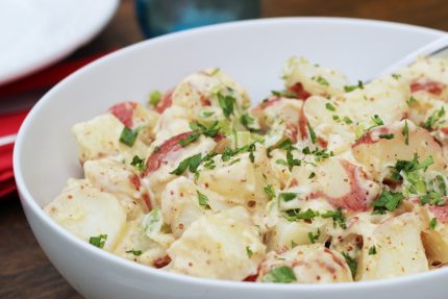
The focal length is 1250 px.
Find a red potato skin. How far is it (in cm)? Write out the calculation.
Location: (168, 151)
Edge pixels: (142, 175), (219, 133)
Size in pixels = √((219 - 142)² + (175 - 133)²) = 88 px
Actual size ≈ 3.9 cm
Depth = focal length × actual size / size in pixels = 1250 × 3.9 / 88 = 55.4 cm
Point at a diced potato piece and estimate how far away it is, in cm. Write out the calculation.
Location: (219, 247)
Edge pixels: (170, 257), (260, 239)
Size in pixels = √((260 - 170)² + (257 - 239)²) = 92 px
Actual size ≈ 3.6 cm
Depth = focal length × actual size / size in pixels = 1250 × 3.6 / 92 = 48.9 cm
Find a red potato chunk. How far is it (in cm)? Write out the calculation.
Location: (306, 266)
Edge pixels: (259, 267), (346, 266)
Size in pixels = √((346 - 259)² + (267 - 266)²) = 87 px
Actual size ≈ 3.3 cm
Depth = focal length × actual size / size in pixels = 1250 × 3.3 / 87 = 47.4 cm
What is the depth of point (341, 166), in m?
0.518
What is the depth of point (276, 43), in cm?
68.1
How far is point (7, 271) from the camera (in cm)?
59.2
